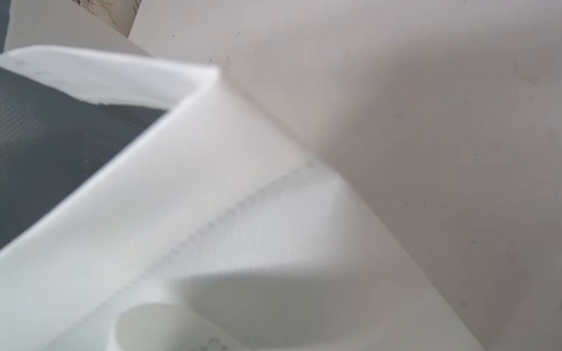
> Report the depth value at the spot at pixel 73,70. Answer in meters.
~0.093m
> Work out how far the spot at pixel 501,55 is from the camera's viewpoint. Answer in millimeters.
~312mm
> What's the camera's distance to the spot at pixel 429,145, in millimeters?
~314mm
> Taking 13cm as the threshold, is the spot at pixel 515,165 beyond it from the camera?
yes
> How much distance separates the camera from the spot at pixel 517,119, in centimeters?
~28.5cm
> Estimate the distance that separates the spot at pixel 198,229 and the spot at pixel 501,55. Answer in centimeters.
~30.6cm
